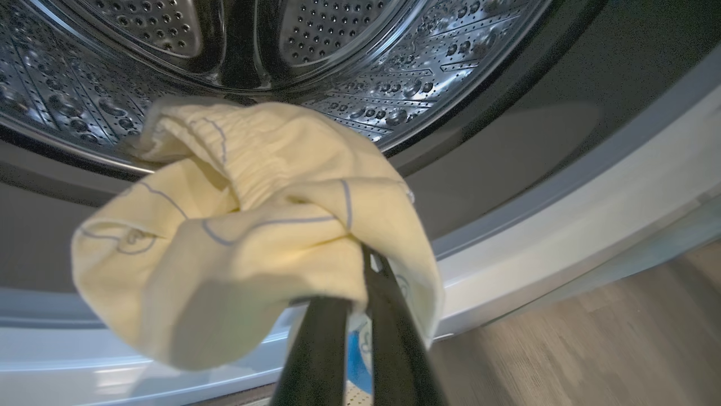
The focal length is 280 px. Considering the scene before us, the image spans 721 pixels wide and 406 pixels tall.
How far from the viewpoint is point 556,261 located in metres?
0.185

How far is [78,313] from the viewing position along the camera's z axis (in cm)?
10.8

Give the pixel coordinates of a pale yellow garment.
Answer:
(248, 225)

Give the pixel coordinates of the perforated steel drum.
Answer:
[394,84]

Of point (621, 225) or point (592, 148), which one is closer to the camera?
point (592, 148)

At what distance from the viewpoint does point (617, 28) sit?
0.105 meters

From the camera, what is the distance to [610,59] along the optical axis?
0.353 ft

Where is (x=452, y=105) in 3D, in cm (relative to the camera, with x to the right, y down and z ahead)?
(5.9, -5.7, 17.5)

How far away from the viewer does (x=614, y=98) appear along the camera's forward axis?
0.348ft

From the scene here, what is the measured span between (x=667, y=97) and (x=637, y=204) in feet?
0.303

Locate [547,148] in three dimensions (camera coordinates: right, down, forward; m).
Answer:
(0.087, -0.022, 0.126)

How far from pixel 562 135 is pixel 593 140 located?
0.50 inches

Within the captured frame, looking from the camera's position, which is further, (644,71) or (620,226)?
(620,226)

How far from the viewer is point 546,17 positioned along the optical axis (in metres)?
0.134

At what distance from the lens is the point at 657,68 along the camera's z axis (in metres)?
0.093

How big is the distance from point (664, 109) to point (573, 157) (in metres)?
0.033

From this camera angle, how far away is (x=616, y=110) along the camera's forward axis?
0.105 meters

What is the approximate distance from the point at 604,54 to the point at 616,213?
0.332 ft
